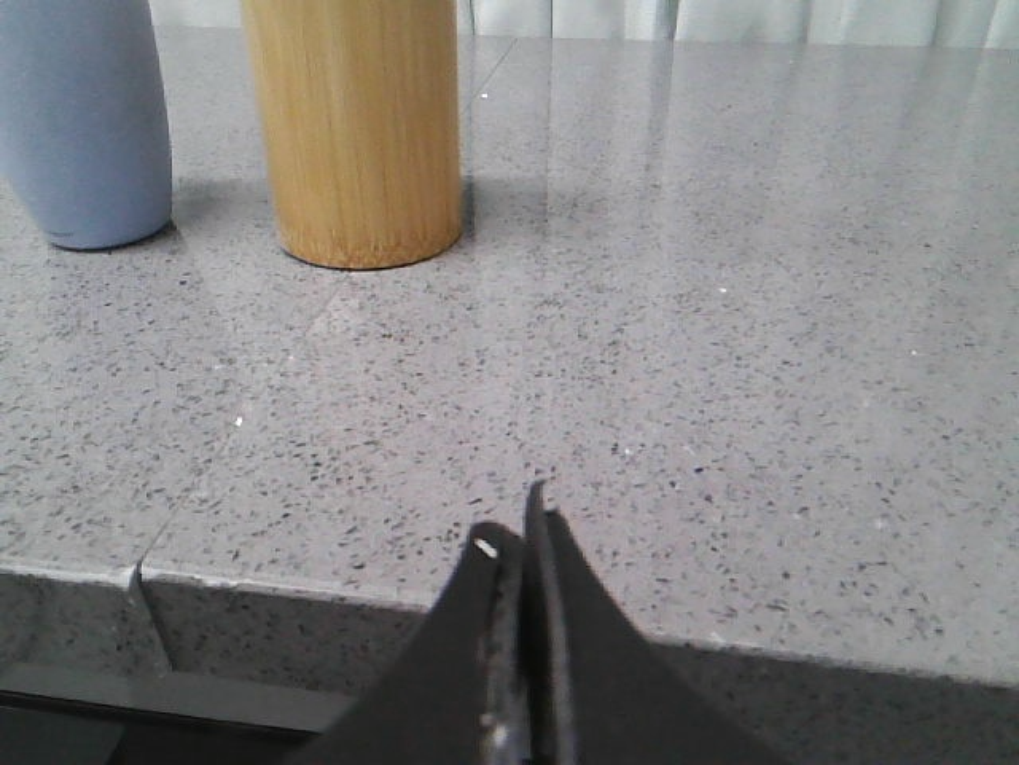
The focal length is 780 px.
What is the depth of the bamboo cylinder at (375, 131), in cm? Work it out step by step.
True span ≈ 7.5 cm
Edges: (262, 136), (458, 129)
Span in pixels = √((458 − 262)² + (136 − 129)²) = 196 px
Distance = focal length × true span ÷ span in pixels = 780 × 7.5 ÷ 196 = 29.8 cm
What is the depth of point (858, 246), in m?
0.335
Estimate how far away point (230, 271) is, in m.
0.318
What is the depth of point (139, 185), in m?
0.328
